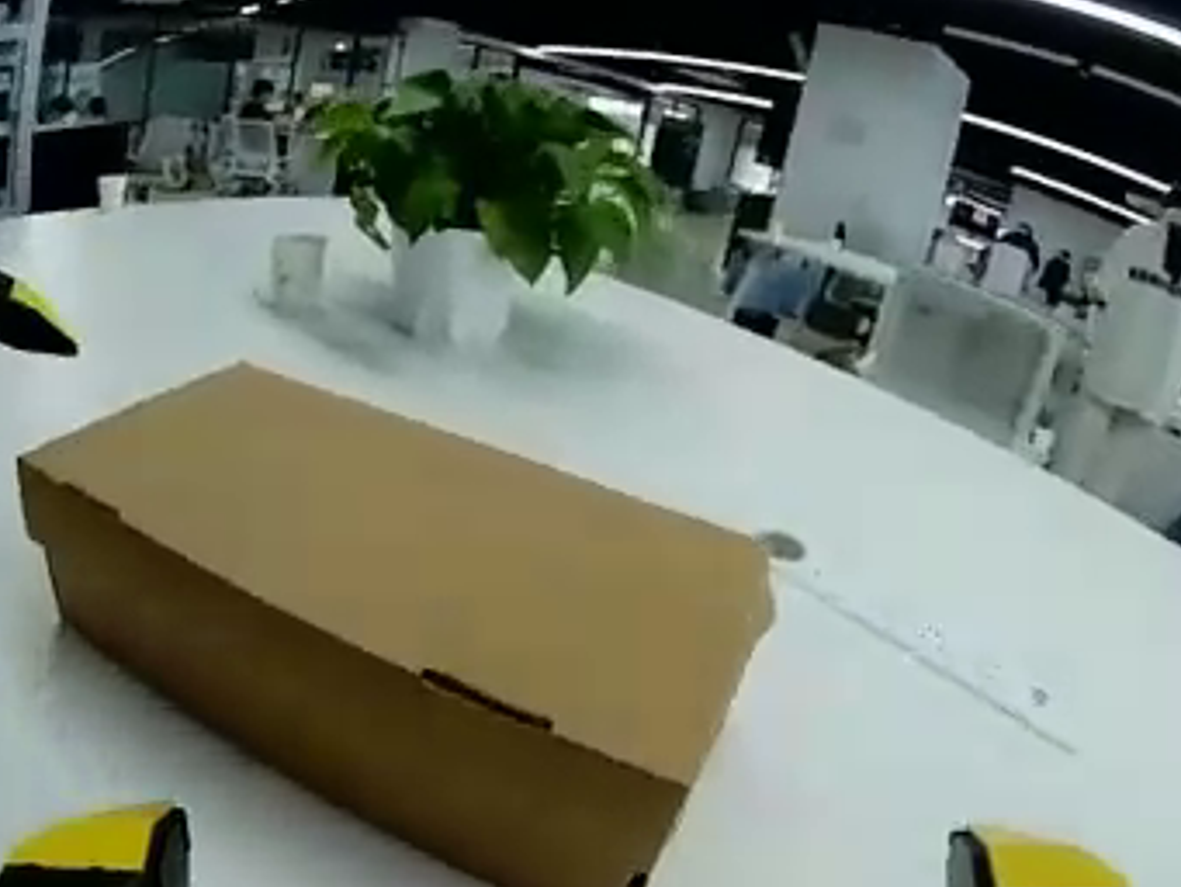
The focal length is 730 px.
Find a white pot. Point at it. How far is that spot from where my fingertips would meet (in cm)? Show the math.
Where the fingertips would meet: at (626, 786), depth ≈ 12.8 cm
White pot: at (448, 275), depth ≈ 73.0 cm
Forward = object depth − fingertip depth = 73.0 − 12.8 = 60.2 cm
Right of the fingertips ≈ -13.2 cm
Down from the fingertips ≈ -27.5 cm
Total distance = √(forward² + right² + down²) = √(60.2² + (-13.2)² + (-27.5)²) = 67.5 cm
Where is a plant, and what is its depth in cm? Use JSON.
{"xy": [496, 154], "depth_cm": 65.3}
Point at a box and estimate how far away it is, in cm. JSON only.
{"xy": [479, 646], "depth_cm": 21.6}
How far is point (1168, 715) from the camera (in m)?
0.381
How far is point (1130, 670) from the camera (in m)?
0.428
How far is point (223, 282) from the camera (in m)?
0.864
